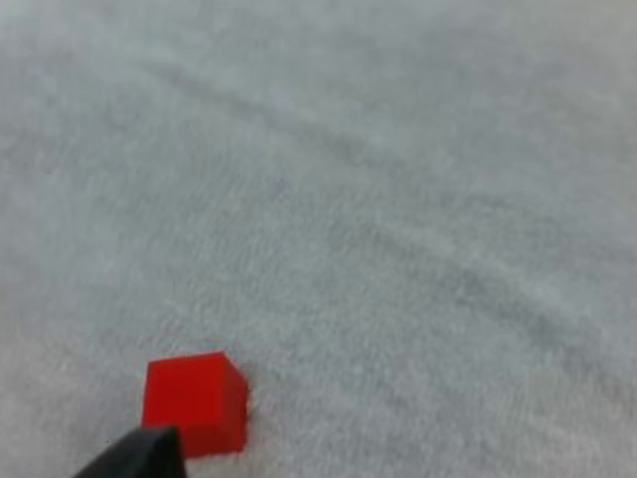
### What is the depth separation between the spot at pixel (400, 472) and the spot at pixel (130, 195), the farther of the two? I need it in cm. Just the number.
15.5

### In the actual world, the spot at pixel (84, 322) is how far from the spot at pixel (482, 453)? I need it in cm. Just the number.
24.8

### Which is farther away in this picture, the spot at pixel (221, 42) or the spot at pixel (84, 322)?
spot at pixel (221, 42)

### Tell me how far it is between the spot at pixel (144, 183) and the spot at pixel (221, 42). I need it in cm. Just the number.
12.4

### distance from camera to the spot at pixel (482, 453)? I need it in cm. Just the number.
46.5

